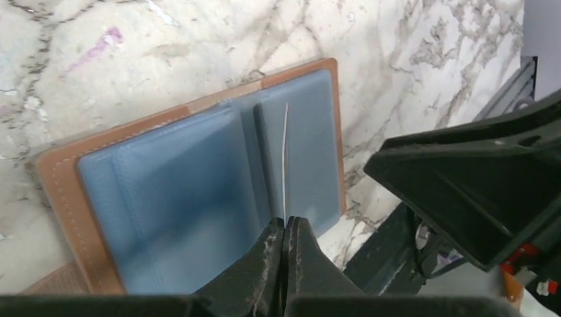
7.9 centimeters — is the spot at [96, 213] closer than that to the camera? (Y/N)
N.
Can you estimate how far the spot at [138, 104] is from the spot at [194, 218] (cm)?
5.1
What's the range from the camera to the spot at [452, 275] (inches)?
17.9
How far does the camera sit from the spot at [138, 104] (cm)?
15.6
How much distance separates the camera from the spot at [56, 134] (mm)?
137
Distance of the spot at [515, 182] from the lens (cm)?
17.3
